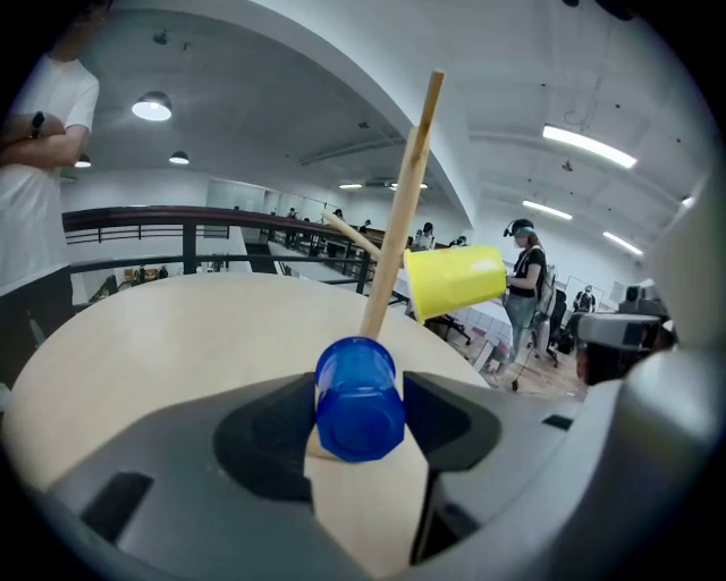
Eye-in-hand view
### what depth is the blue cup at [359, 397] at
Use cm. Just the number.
7.3

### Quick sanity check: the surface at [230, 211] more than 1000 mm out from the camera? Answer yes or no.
No

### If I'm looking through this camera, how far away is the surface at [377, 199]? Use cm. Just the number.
569.7

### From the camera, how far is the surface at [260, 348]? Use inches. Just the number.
11.1

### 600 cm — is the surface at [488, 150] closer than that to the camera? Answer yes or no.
Yes

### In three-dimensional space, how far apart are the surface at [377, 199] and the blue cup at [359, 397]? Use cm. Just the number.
655.0

